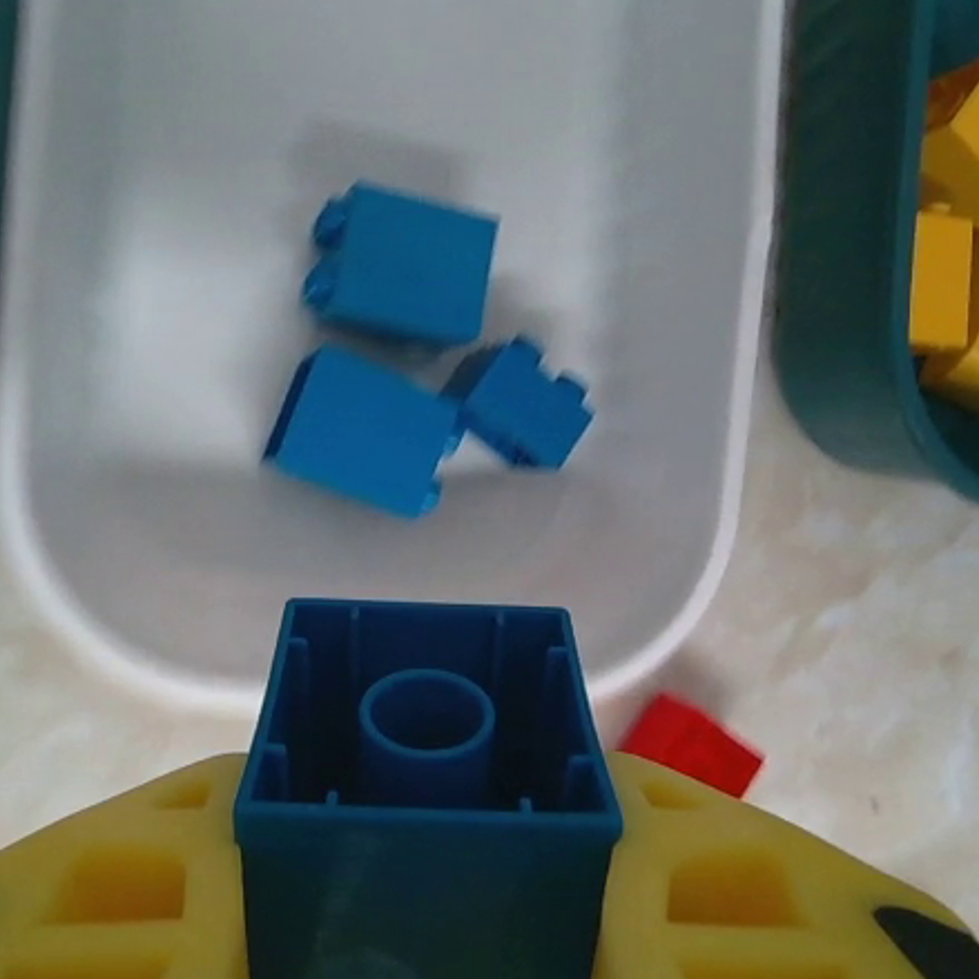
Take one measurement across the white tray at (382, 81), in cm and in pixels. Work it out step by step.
Real size: about 16.6 cm
Edges: (0, 304), (755, 346)
Apparent size = sqrt((755 - 0)^2 + (346 - 304)^2) = 756 px
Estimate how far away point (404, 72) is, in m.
0.246
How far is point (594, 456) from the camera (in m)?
0.258
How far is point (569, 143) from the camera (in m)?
0.260
